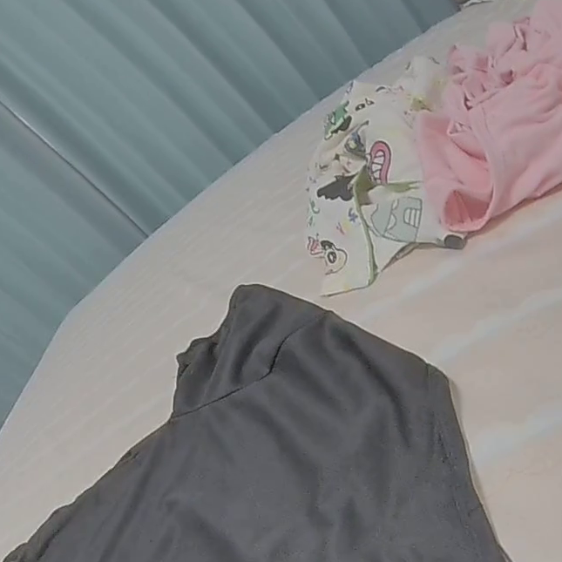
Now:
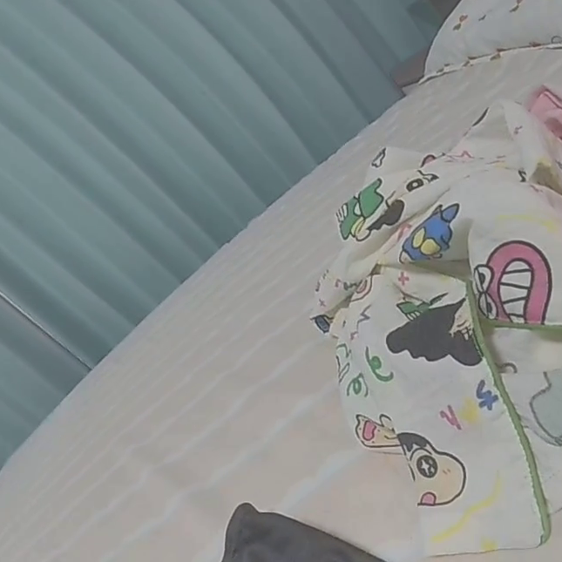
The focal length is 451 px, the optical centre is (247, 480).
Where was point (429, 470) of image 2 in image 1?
[332, 259]
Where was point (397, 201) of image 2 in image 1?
[349, 117]
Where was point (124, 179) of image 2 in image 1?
[190, 68]
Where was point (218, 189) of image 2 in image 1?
[275, 83]
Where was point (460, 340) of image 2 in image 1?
[348, 190]
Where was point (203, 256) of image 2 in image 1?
[256, 142]
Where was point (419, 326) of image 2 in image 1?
[334, 185]
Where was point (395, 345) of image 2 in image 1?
[320, 194]
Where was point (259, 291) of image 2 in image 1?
[287, 172]
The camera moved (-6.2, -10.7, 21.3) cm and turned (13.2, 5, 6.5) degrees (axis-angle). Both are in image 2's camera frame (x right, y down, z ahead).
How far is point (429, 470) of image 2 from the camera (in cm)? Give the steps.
Match in image 1: (332, 259)
Lens distortion: too large to triangulate
Estimated depth ≈ 20.0 cm
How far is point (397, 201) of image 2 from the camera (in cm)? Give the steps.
Match in image 1: (349, 117)
Lens distortion: too large to triangulate
Estimated depth ≈ 24.2 cm
